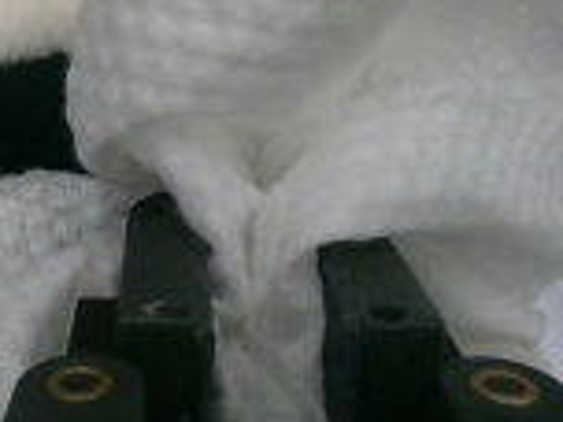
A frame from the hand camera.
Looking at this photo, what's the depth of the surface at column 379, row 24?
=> It's 0.089 metres away.
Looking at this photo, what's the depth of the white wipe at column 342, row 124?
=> It's 0.094 metres away.
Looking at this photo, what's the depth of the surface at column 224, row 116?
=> It's 0.090 metres away.
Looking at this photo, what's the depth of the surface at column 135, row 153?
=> It's 0.091 metres away.
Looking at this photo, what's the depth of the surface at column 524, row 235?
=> It's 0.098 metres away.
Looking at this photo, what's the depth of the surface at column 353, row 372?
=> It's 0.076 metres away.
